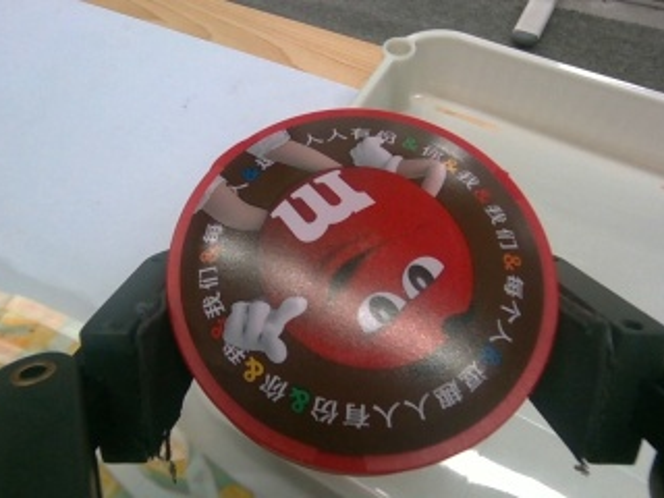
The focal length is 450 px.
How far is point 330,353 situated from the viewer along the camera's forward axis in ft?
0.230

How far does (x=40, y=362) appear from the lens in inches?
2.52

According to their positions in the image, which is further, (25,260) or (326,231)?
(25,260)

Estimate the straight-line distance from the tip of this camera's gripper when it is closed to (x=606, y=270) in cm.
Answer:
15.0

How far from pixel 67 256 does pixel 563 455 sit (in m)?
0.235

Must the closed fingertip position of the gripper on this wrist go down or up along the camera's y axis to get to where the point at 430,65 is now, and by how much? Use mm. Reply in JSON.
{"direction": "up", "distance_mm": 102}

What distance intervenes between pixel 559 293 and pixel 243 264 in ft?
0.183

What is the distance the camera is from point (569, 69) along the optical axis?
210 millimetres

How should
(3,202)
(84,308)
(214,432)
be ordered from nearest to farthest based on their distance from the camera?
(214,432) → (84,308) → (3,202)

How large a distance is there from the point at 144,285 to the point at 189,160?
0.179 metres

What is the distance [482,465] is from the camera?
0.558 ft

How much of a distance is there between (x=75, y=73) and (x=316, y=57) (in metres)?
0.155

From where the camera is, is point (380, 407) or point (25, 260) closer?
point (380, 407)

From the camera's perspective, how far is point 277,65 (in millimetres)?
276

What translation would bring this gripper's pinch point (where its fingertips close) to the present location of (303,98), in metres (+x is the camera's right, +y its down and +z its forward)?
(-0.020, -0.094, 0.149)

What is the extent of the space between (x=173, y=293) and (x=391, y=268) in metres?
0.037

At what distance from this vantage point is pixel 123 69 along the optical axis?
278 millimetres

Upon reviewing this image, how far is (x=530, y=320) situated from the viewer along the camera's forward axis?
0.241ft

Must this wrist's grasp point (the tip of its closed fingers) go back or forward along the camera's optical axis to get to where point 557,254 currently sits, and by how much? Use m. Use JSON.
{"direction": "forward", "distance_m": 0.096}

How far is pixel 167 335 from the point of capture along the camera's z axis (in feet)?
0.243

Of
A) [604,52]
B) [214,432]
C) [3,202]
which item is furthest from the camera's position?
[604,52]

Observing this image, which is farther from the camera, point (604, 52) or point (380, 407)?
point (604, 52)

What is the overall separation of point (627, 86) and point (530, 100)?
41 millimetres

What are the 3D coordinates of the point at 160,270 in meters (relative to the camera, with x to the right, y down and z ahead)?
(-0.032, 0.004, 0.084)

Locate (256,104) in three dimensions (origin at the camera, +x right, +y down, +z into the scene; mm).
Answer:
(-45, -84, 261)

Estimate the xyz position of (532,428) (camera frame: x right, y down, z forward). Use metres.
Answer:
(0.077, 0.069, 0.177)

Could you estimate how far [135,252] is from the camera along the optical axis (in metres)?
0.217
